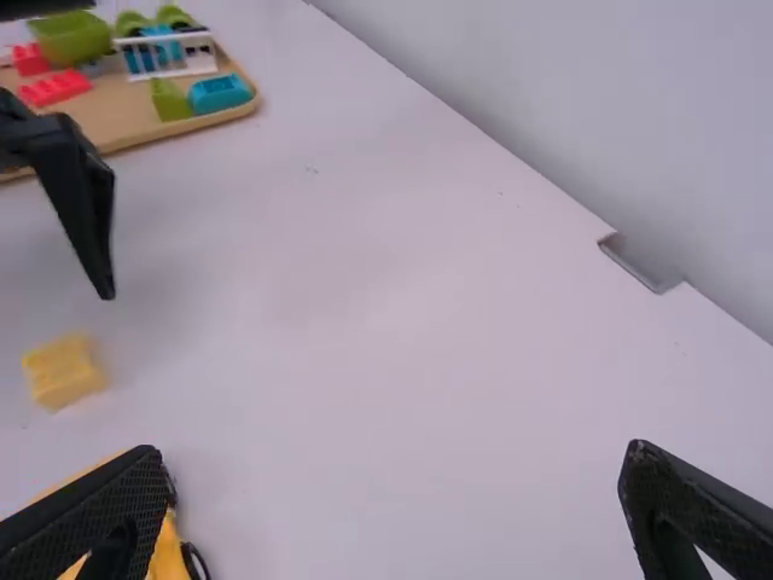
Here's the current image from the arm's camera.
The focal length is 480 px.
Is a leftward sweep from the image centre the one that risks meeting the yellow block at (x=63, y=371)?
yes
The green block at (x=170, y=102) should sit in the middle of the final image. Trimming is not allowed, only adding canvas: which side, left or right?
left
